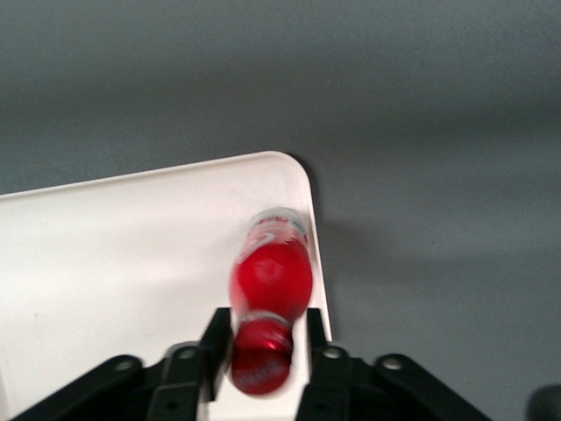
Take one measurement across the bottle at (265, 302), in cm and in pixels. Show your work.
True size ≈ 4.0 cm
Opposite edges: (230, 302), (308, 302)
Size in pixels = 308 - 230 = 78 px
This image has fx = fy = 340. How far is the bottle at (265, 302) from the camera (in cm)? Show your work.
Distance = focal length * true size / size in pixels = 340 * 4.0 / 78 = 17.4 cm
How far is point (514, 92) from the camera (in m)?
0.28
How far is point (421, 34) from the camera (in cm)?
28.3
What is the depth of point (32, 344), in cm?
35.5
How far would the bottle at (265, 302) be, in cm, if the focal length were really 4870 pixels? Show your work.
Distance = focal length * true size / size in pixels = 4870 * 4.0 / 78 = 249.7 cm
